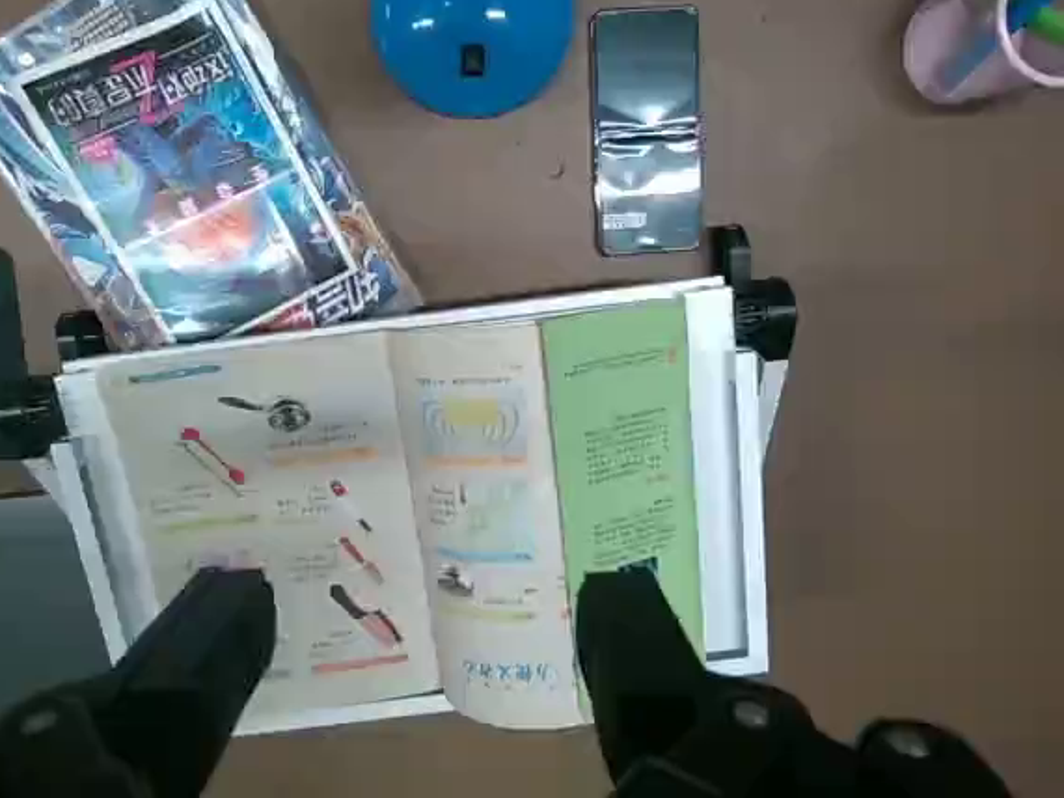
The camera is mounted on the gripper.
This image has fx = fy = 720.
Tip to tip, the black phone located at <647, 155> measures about seventeen centimetres.
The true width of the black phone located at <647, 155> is eight centimetres.
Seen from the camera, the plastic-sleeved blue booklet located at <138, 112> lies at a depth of forty-eight centimetres.
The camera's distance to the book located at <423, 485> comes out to forty-two centimetres.
